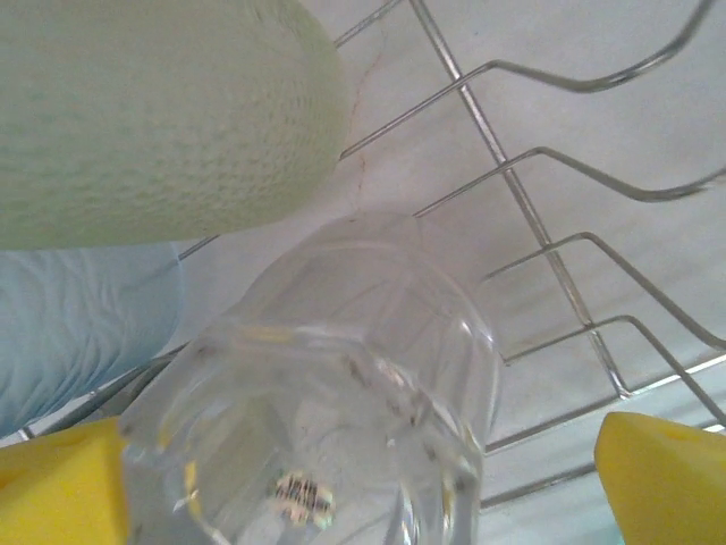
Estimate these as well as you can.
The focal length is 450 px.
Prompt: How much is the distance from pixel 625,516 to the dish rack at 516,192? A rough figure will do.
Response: 0.11 meters

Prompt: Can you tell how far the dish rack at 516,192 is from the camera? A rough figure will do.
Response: 0.16 meters

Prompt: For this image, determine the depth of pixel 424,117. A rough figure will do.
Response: 0.16 meters

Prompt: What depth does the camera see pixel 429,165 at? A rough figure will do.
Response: 0.17 meters

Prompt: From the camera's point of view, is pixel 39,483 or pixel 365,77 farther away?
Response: Pixel 365,77

